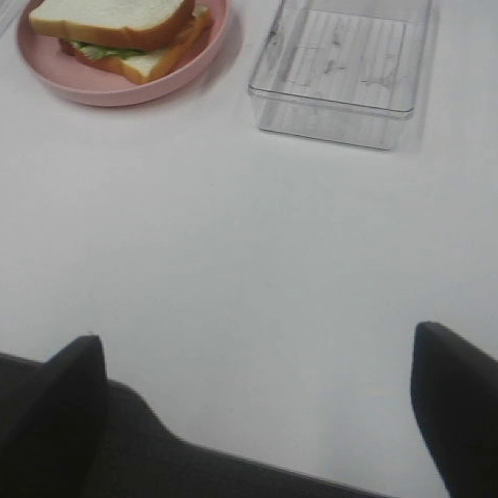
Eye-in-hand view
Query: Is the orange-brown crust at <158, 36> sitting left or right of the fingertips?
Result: Left.
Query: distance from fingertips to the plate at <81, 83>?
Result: 43 centimeters.
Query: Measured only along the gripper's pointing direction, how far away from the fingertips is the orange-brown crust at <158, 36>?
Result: 40 centimeters.
